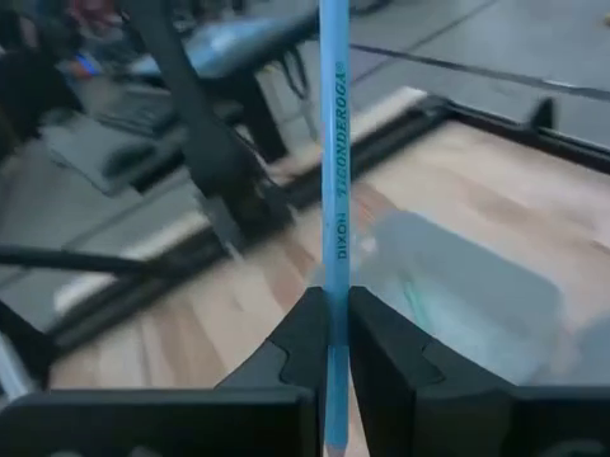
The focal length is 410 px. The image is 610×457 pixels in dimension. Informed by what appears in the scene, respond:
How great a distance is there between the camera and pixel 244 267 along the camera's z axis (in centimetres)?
58.8

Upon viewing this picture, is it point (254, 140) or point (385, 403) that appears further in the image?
point (254, 140)

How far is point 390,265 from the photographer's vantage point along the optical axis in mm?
487

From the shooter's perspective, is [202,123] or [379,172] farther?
[379,172]

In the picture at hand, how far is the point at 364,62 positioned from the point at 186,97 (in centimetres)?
317.6

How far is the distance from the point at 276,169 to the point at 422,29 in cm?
333.0

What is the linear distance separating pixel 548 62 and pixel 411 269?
252.5cm

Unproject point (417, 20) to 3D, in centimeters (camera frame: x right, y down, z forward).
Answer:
(100.1, -185.1, 369.0)

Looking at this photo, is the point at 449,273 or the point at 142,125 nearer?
the point at 449,273

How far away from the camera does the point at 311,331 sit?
0.257 ft

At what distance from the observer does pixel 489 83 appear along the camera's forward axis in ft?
8.100

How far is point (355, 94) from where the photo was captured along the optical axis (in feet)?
9.935

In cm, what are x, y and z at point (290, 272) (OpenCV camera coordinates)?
(-2.0, 5.8, 54.9)

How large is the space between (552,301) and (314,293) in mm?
291

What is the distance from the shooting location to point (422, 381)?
2.42 inches

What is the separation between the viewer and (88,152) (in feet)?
3.359

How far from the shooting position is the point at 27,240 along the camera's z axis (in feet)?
9.722

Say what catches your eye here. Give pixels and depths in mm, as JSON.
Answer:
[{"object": "light teal pencil", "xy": [334, 151], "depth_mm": 98}]
